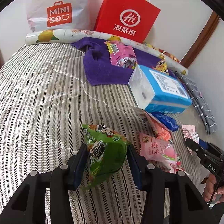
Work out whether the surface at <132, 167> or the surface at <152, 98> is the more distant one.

The surface at <152, 98>.

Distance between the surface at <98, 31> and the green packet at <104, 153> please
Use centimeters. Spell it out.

Forty-five centimetres.

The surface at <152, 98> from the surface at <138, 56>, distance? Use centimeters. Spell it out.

Thirty centimetres.

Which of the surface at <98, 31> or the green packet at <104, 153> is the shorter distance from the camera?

The green packet at <104, 153>.

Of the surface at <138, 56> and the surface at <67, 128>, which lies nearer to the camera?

The surface at <67, 128>.

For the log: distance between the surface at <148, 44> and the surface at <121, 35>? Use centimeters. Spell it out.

Nineteen centimetres.

